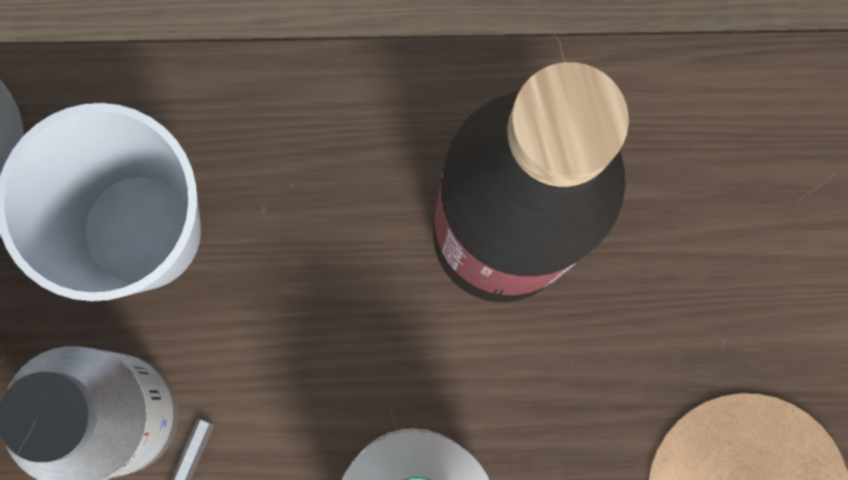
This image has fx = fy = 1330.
### How much is the distance from the bottle at 532,183 to the cup at 99,203?
Options: 8.1 cm | 14.6 cm | 26.1 cm | 4.5 cm
26.1 cm

### What's the spatial distance between the spot at pixel 14,109 and the spot at pixel 338,121?
Options: 8.1 cm | 13.8 cm | 40.3 cm | 23.6 cm
13.8 cm

### What's the spatial distance between the spot at pixel 70,468 and the spot at pixel 591,133?
Options: 8.6 cm | 23.0 cm | 14.1 cm | 5.3 cm
23.0 cm

### what is distance between the spot at pixel 591,281 and the spot at pixel 477,444
Options: 6.0 cm | 8.5 cm | 4.3 cm
8.5 cm

### In this image, is the cup at 99,203 over 30 cm away from the camera?
Options: No | Yes
Yes

### Along the viewing direction, how far away is the bottle at 532,183?
Options: 67.8 cm | 36.8 cm | 10.9 cm | 20.0 cm
36.8 cm

### Is it the case that the spot at pixel 70,468 lies farther from the camera than the spot at pixel 477,444?
Options: No | Yes
No

